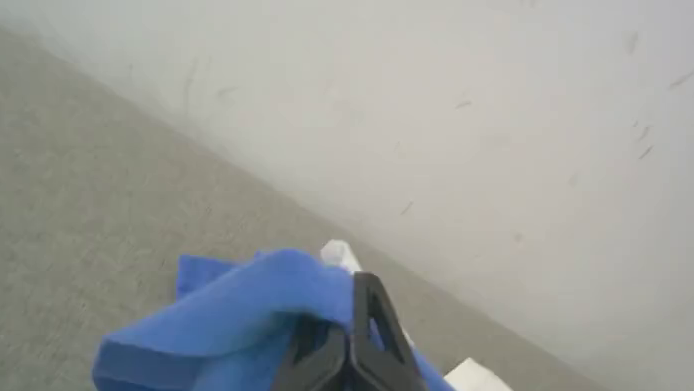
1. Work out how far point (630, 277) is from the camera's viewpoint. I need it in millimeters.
569 millimeters
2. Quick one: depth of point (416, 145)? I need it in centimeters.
52.3 centimeters
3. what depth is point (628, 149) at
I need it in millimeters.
485 millimeters
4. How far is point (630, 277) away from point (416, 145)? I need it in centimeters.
30.6 centimeters
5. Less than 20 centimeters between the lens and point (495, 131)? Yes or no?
no
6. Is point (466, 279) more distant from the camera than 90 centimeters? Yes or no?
no
